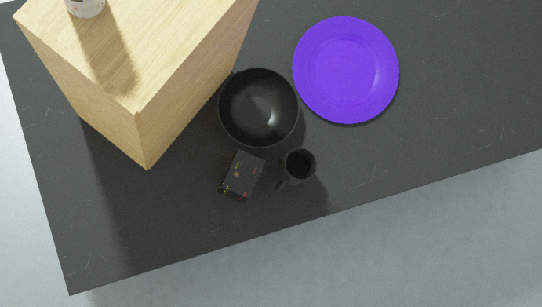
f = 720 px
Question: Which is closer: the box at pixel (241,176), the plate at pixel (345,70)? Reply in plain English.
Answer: That would be the box.

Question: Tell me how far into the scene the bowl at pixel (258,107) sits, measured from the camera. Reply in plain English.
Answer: Around 1.72 metres.

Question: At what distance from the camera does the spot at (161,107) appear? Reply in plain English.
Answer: 1.11 metres, roughly.

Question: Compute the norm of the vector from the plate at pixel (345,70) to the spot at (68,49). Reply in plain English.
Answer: I'd say 0.93 metres.

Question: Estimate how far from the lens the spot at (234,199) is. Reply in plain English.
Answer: Maybe 1.68 metres.

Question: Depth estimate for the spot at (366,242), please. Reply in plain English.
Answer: I'd say 2.44 metres.

